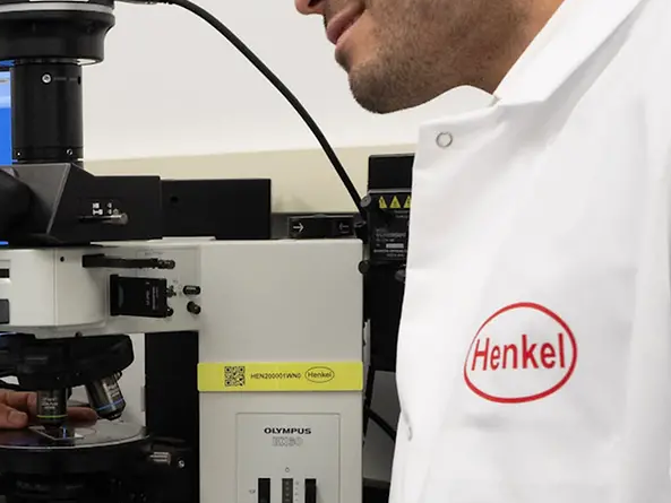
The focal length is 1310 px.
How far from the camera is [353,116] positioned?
1.74 metres

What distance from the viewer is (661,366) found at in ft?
2.72

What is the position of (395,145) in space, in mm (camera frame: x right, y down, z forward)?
(71, -134, 1679)

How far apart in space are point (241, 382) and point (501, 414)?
1.38 feet

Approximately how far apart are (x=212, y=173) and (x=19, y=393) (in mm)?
514

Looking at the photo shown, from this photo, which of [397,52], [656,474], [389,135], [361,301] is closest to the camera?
[656,474]

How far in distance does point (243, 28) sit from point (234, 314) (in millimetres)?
673

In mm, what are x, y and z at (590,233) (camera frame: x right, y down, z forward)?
(155, -13, 873)

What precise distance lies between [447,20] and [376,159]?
0.40 metres

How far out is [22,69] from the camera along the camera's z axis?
3.89 ft

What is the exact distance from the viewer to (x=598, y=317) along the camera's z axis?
865 millimetres

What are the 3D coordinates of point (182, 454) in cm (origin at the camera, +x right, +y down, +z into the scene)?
(-15, 19, 125)

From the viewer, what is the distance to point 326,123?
1764mm

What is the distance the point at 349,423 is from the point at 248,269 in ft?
0.56

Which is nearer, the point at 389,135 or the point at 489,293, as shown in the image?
the point at 489,293

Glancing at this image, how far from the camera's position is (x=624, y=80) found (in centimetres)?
90

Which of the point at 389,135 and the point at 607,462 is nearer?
the point at 607,462

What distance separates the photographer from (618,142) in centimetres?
89

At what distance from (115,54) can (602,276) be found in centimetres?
124

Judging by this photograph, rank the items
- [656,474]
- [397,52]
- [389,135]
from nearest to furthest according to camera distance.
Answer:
[656,474]
[397,52]
[389,135]

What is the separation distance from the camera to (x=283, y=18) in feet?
5.84

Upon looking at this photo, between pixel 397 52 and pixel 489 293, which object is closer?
pixel 489 293

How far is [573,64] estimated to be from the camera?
92cm
